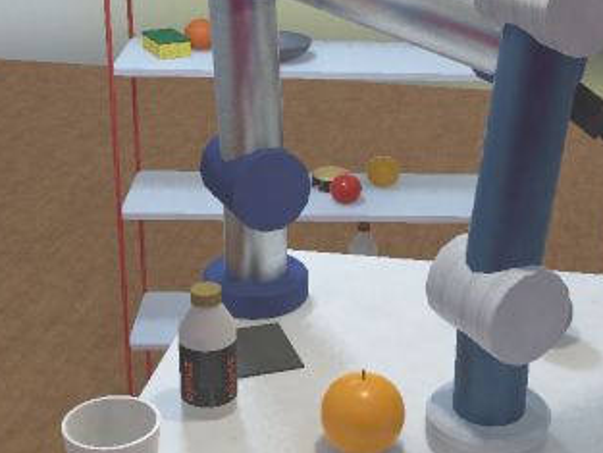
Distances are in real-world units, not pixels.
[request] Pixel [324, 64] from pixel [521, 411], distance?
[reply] around 1.37 metres
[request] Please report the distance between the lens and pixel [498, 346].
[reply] around 0.99 metres
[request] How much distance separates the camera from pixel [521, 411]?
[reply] around 1.07 metres
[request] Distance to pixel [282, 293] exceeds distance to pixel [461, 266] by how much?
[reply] around 0.29 metres
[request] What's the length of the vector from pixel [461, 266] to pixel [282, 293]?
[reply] around 0.34 metres
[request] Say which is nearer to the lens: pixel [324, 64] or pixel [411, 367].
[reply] pixel [411, 367]
